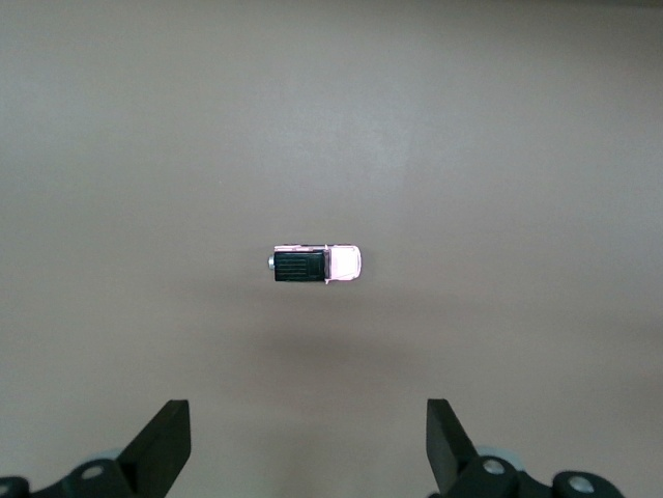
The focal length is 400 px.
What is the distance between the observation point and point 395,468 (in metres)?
0.642

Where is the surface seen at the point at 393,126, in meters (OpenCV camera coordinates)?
(0.084, -0.183, 0.575)

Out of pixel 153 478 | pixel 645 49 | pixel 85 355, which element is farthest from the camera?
pixel 85 355

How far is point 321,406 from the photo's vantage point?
633 mm

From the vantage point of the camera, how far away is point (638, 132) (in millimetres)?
563

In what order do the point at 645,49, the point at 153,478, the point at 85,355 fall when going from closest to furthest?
the point at 153,478
the point at 645,49
the point at 85,355

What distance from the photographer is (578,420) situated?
0.620m

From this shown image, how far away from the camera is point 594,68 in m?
0.555

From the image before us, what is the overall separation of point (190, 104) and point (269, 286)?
292 millimetres

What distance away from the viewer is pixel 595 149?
56.9 centimetres

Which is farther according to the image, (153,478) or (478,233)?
(478,233)

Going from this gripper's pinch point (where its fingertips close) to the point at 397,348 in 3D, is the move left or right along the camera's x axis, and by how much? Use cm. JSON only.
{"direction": "right", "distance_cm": 10.6}

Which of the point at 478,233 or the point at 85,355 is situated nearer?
the point at 478,233

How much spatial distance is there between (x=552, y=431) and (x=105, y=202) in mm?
776

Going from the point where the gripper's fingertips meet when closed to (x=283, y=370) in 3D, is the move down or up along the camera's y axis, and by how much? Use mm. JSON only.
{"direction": "down", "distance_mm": 121}

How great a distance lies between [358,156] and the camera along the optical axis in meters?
0.583

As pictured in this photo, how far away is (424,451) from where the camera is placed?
2.086ft

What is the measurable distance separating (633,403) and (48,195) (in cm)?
95.3

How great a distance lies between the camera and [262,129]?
0.583 meters

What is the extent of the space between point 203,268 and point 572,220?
0.553 m

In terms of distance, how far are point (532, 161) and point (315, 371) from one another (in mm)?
450

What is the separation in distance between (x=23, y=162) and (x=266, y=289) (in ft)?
1.363

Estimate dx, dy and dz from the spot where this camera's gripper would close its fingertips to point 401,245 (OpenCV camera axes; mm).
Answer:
(109, -74, 433)

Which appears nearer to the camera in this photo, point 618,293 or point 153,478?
point 153,478

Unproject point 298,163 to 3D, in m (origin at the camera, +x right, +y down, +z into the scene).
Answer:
(-0.052, -0.132, 0.588)

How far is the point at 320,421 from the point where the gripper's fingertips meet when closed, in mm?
515

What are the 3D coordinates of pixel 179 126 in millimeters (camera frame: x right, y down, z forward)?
(-228, -187, 587)
